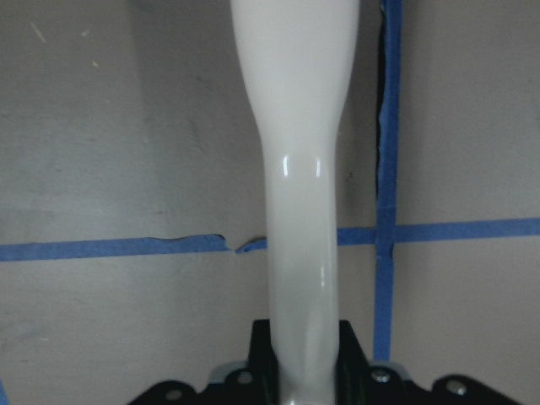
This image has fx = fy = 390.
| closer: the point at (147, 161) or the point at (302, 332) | the point at (302, 332) |
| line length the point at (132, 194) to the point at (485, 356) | 8.7 inches |
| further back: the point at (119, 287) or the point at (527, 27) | the point at (119, 287) |
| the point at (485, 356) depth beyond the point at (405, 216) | 1.2 inches |
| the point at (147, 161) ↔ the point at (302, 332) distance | 4.6 inches |
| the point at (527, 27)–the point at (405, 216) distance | 3.9 inches |
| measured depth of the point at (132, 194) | 7.8 inches |
